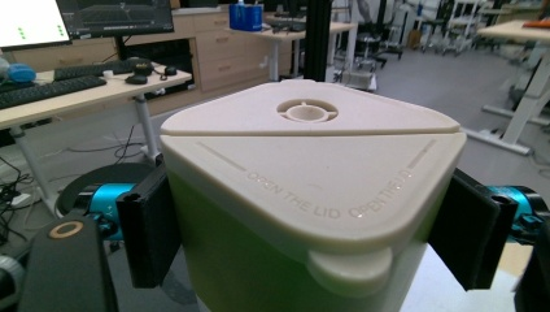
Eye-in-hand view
Check which of the surface at <501, 92> and the surface at <488, 172> is farther from the camera. Answer in a sentence.

The surface at <501, 92> is deeper.

By how much does the camera's distance to the surface at <39, 74> exceed its distance to the surface at <160, 256>? Tell me briefly.

1.27 metres.

Is the surface at <116, 92> at a shallower depth than the surface at <522, 155>? (Y/N)

Y

Distance, the surface at <39, 74> to the surface at <160, 256>? Tell me briefly.

1.74 metres or so.

I need to know: is the surface at <479, 133> over 0.98 metres from the camera? (Y/N)

Y

